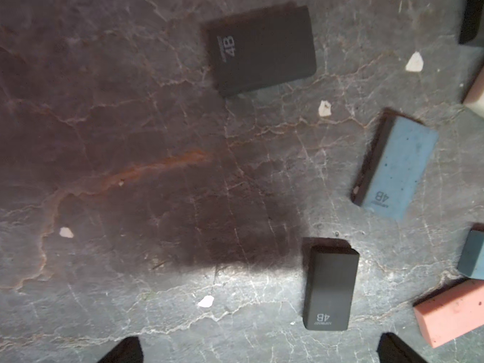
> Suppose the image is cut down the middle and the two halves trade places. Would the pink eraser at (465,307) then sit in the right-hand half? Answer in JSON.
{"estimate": "no"}
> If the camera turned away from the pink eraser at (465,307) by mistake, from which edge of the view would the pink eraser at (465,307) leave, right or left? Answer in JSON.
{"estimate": "right"}
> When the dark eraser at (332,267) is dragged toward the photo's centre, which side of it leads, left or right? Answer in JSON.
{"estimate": "left"}
